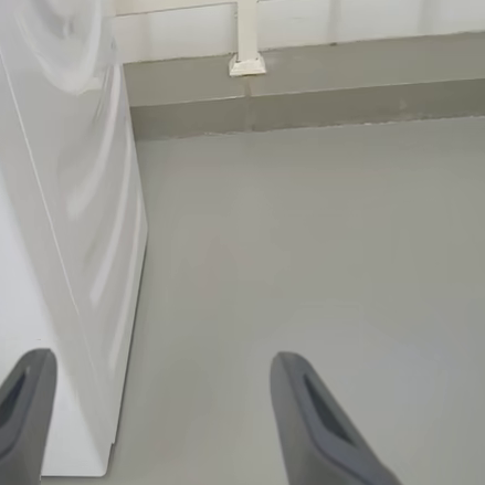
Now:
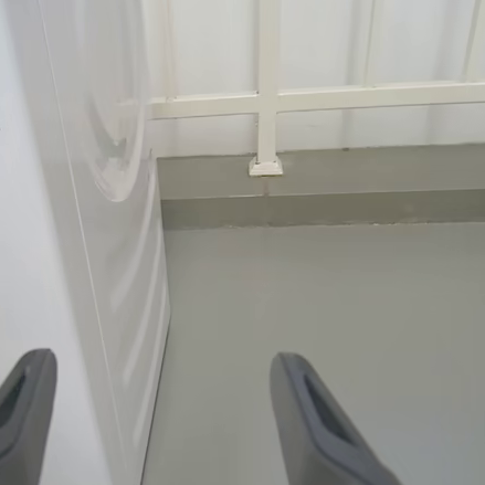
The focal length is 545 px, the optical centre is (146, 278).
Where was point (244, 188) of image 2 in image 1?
[224, 89]
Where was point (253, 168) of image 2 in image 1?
[234, 67]
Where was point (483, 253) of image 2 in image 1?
[481, 149]
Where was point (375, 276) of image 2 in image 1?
[366, 179]
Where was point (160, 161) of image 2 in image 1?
[129, 65]
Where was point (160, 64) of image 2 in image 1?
out of view
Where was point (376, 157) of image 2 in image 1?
[366, 51]
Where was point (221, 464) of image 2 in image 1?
[205, 383]
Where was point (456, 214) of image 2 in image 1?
[453, 109]
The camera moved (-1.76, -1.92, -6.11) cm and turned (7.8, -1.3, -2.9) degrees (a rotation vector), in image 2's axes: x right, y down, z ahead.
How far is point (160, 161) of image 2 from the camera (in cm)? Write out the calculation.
In image 1: (129, 65)
Lens distortion: small
With the camera's turn undone = (129, 65) rotated by (-7.8, 1.3, 2.9) degrees = (150, 146)
Disparity in y = 146 - 161 = -15 px
Pixels from centre = 146 - 278 = -132 px
Depth = (focal length × move down - pixels from centre × move ahead) / disparity = (545 × (-1.92) - (-132) × (-6.11)) / (-15) = (-1046.4 - 806.52) / (-15) = -1852.92 / (-15) = 123.5 cm
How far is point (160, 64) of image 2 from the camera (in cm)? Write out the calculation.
In image 1: out of view, so can't triangulate
Depth ≈ 106.9 cm
